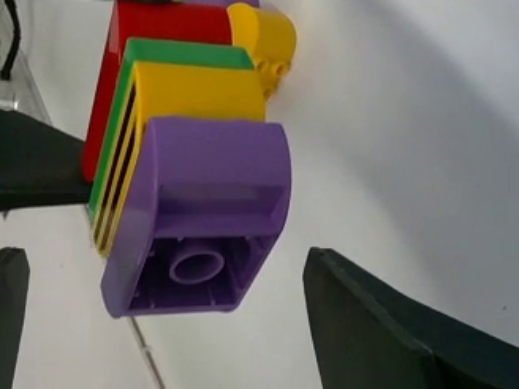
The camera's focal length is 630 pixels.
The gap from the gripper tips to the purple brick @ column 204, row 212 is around 0.8 in.
